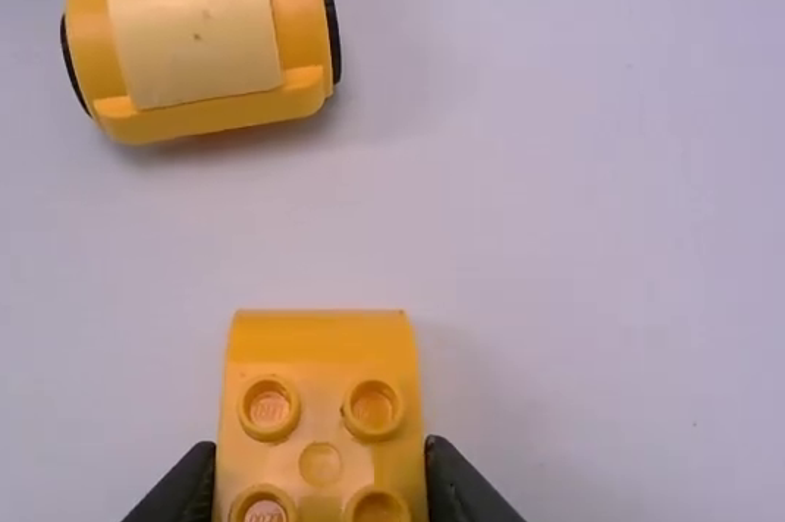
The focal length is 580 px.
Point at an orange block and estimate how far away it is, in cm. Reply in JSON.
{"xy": [319, 345], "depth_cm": 9.2}
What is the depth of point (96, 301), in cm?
12.3
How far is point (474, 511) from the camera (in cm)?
6.8
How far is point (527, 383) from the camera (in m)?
0.11
